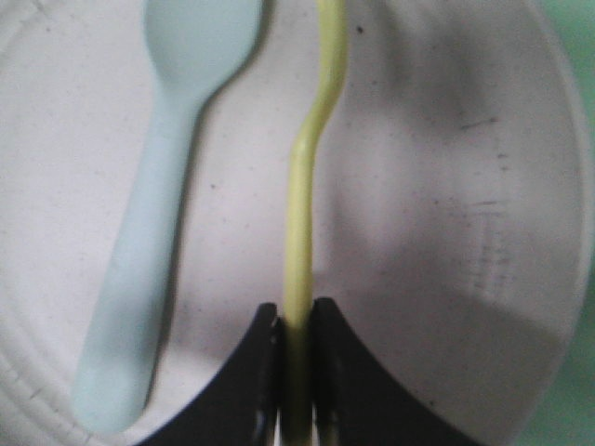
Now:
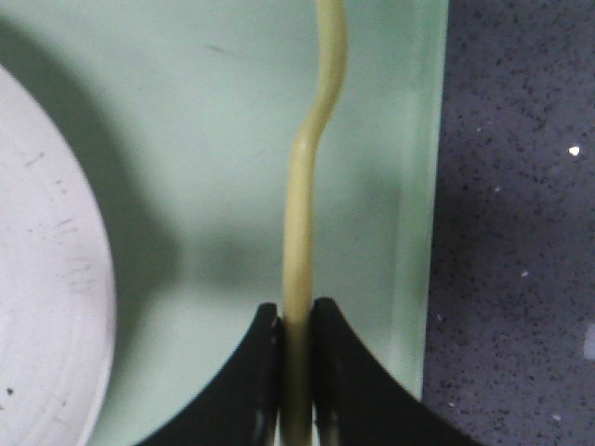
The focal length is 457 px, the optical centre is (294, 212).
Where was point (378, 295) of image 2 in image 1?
out of view
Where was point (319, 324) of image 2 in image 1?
on the gripper
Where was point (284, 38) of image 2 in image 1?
out of view
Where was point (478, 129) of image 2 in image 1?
out of view
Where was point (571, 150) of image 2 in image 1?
out of view
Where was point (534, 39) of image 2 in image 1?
out of view
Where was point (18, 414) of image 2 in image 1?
hidden
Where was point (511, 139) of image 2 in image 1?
out of view
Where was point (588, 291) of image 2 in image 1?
out of view
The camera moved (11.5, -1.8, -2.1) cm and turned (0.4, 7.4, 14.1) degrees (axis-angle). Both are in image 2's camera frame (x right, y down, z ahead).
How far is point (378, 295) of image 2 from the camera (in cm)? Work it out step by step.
Match in image 1: out of view, so can't triangulate
Estimated depth ≈ 18.2 cm
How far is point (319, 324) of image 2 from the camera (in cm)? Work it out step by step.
Match in image 1: it moves with the camera, so can't triangulate
Estimated depth ≈ 10.0 cm
